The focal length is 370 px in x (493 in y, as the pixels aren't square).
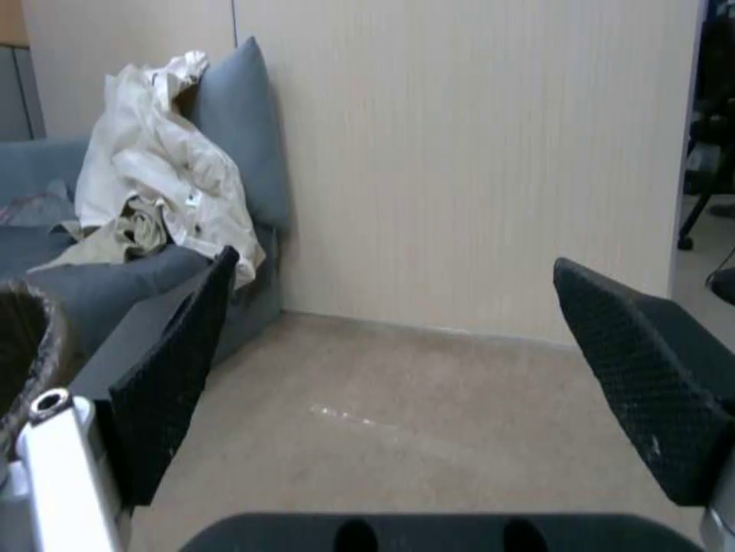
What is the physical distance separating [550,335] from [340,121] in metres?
0.776

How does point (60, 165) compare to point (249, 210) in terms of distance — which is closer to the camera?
point (249, 210)

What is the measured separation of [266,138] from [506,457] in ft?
3.090

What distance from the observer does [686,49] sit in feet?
2.724

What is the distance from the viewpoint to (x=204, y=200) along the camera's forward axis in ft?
3.393

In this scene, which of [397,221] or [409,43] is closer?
[409,43]

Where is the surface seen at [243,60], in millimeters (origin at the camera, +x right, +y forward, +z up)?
(-379, 1122, 486)

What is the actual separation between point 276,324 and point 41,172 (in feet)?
3.962

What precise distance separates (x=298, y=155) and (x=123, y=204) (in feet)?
1.713

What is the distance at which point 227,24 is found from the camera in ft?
4.076

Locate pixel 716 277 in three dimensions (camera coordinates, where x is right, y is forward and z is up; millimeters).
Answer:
(1223, 1310, -6)

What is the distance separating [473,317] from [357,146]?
52.2 cm

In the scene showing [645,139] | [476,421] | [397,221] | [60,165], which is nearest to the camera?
[476,421]

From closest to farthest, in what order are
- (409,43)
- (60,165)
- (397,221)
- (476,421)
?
(476,421) → (409,43) → (397,221) → (60,165)

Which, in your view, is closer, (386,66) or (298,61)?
(386,66)

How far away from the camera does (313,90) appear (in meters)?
1.166

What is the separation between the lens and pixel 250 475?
0.738m

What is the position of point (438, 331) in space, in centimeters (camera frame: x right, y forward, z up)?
(21.5, 116.9, -13.0)

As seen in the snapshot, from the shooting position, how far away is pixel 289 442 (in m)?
0.809

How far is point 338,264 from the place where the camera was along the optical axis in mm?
1258

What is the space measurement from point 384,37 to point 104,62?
120.9cm

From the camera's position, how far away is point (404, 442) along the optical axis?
77.9 cm

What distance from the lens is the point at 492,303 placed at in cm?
109.4
